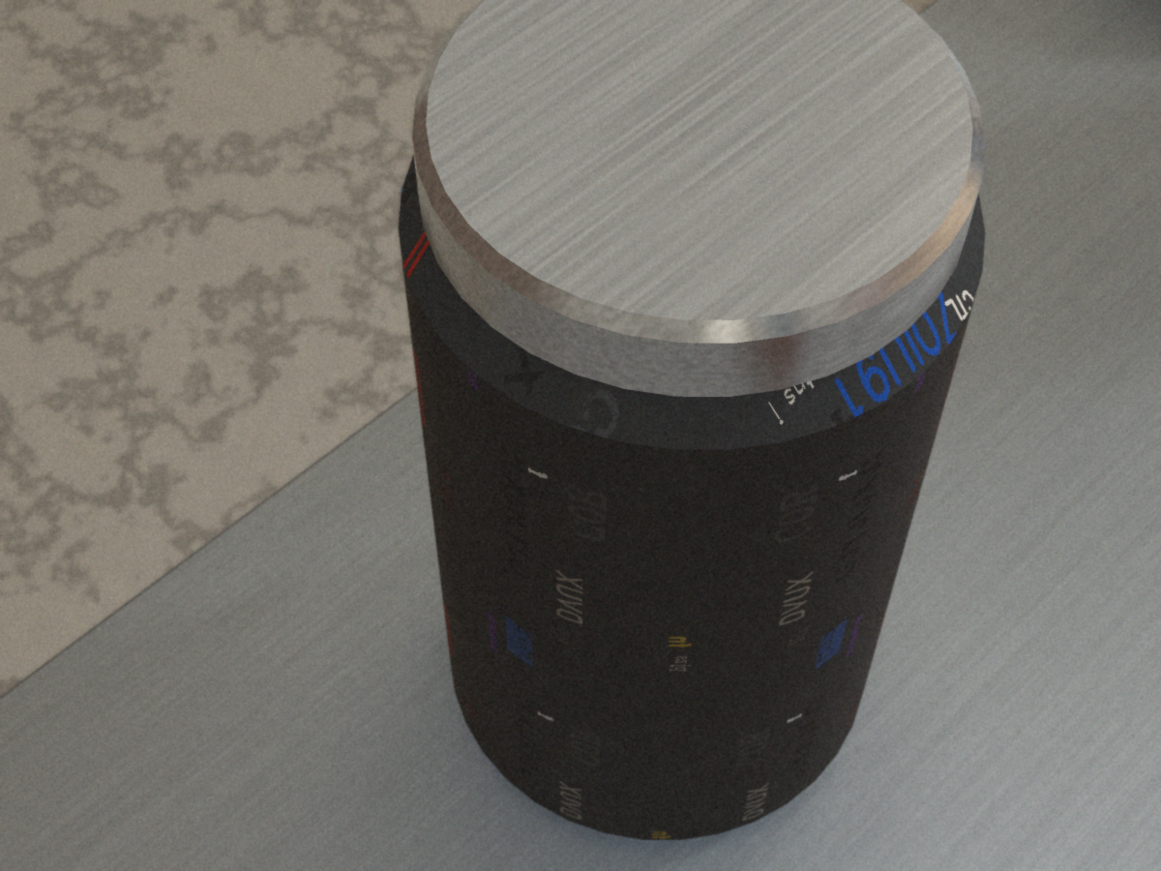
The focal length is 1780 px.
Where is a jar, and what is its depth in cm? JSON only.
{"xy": [681, 379], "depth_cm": 22.4}
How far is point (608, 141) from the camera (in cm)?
23.5
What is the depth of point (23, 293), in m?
1.584
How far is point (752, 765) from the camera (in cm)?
31.5
